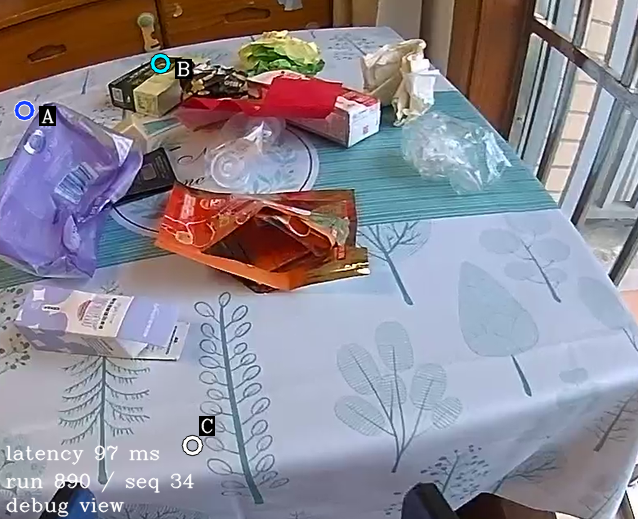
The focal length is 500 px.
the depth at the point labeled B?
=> 58.1cm
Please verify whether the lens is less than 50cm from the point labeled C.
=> Yes
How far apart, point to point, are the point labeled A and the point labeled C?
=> 56.8cm
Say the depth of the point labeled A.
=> 59.6cm
